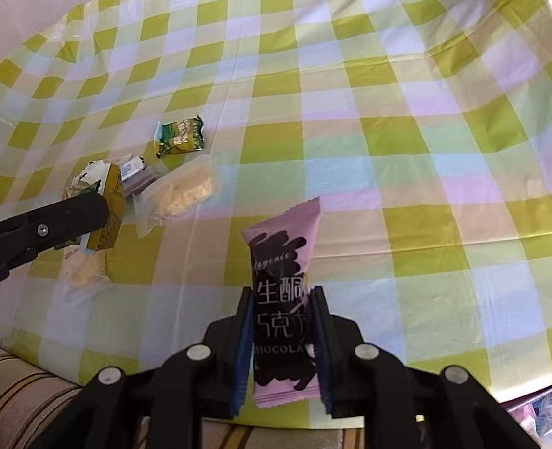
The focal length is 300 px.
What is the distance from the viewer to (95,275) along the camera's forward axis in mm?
204

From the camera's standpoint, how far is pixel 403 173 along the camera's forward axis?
22.7cm

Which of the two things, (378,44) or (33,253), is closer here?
(33,253)

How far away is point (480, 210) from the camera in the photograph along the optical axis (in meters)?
0.195

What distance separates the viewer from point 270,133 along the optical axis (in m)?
0.278

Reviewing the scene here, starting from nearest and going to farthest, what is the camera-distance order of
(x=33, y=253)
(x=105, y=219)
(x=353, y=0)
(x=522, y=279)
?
(x=33, y=253), (x=105, y=219), (x=522, y=279), (x=353, y=0)

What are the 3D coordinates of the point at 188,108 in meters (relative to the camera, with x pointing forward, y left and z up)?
(0.331, 0.108, 0.140)

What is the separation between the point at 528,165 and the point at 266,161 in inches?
9.77

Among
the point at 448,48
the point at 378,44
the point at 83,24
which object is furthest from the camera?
the point at 83,24

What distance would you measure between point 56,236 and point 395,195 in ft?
0.725

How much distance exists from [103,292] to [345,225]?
196mm

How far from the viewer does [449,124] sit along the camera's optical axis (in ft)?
0.813

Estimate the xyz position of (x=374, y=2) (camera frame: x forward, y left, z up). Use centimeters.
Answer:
(34.2, -14.8, 34.1)

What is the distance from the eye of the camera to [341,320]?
0.099 meters

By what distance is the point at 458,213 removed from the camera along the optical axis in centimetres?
19.8

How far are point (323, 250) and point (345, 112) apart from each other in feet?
0.519

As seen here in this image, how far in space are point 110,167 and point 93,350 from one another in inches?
5.47

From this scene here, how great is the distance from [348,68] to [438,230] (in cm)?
23.3

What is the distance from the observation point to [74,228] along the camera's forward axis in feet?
0.375

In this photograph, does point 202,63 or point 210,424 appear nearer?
point 210,424

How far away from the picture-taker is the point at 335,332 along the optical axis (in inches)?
3.52

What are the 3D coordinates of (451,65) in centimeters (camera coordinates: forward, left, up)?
(26.9, -20.5, 18.7)

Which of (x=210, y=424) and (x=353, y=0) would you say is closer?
(x=210, y=424)
